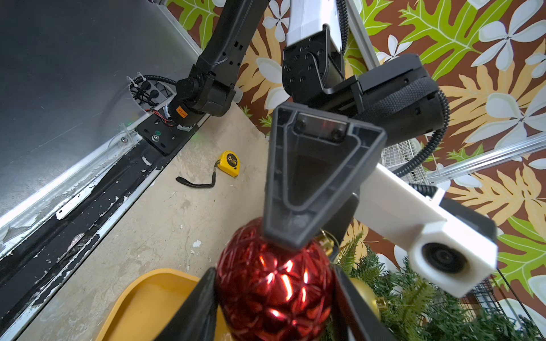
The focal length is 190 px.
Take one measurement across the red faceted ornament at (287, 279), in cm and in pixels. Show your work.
Actual span ≈ 4.8 cm
Edges: (216, 279), (332, 279)
Span in pixels = 332 - 216 = 116 px
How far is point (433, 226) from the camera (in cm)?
12.0
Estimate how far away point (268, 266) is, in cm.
7.2
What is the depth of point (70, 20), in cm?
33.8
